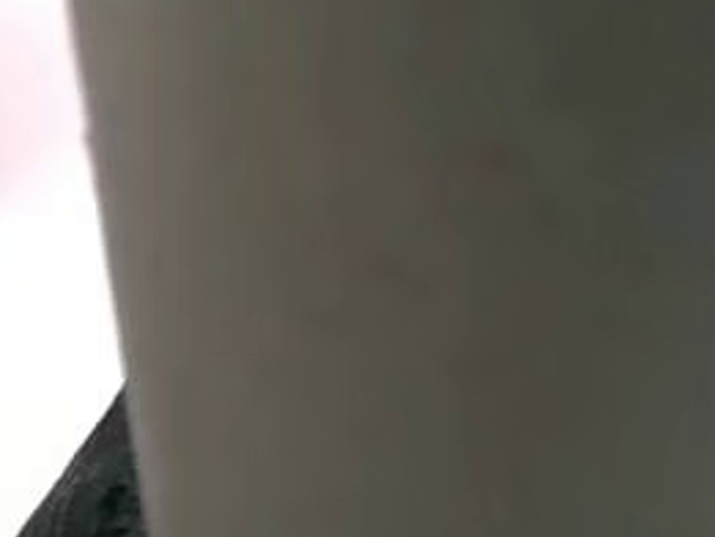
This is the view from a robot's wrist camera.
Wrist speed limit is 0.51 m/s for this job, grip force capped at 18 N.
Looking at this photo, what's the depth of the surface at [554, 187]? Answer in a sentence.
The camera is 7.0cm from the surface at [554, 187].

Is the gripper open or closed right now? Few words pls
Can't tell, no jaws clearly visible

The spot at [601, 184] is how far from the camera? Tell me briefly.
Somewhere near 7.0cm.

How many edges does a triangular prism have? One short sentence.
A triangular prism has nine edges.

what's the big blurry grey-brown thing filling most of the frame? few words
Unclear, a smooth surface very close up

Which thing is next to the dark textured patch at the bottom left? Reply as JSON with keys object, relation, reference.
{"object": "large grey-brown surface", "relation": "next to", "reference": "dark textured patch"}

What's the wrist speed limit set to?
The wrist speed limit is 0.51 m/s.

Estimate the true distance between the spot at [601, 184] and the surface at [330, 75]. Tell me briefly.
Best guess: 2.2cm.

